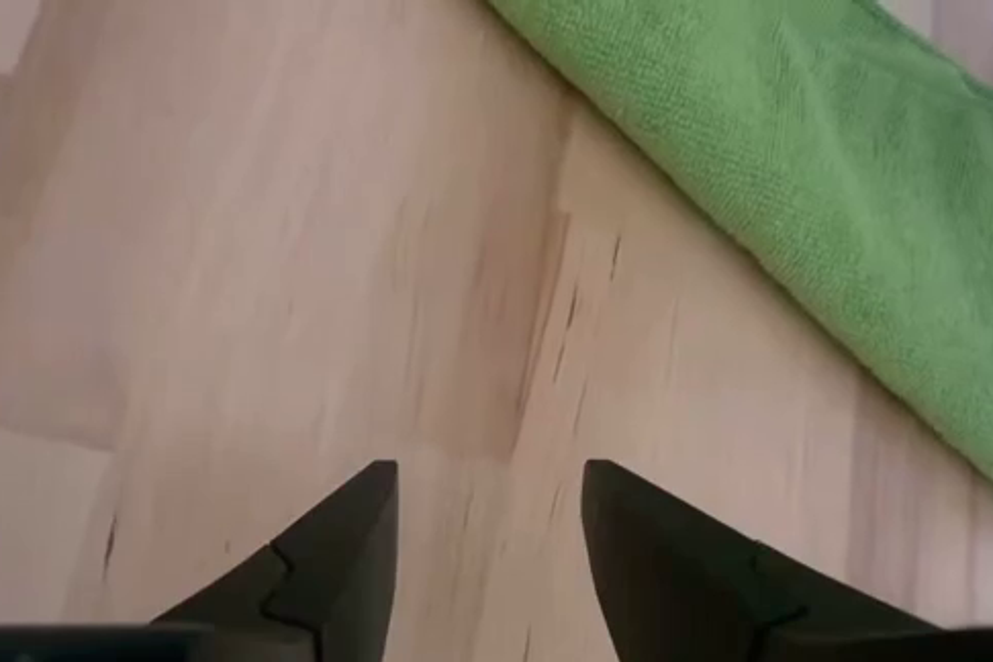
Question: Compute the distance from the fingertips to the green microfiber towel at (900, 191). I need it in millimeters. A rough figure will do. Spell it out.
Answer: one hundred ninety millimetres

